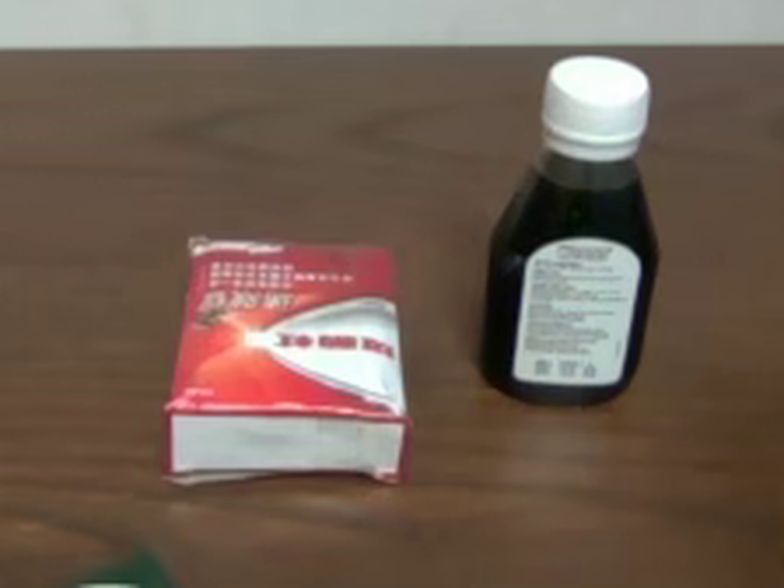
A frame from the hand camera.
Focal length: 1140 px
Is the width of the red box above 3 cm? Answer: Yes
How wide do my fingers need to spread to hold the white cap? Answer: About 2.9 cm, judging by the image.
For this image, determine the depth of the red box. Answer: Roughly 34.2 cm.
Estimate the camera's range to the white cap. Answer: It's roughly 32.6 cm from the lens.
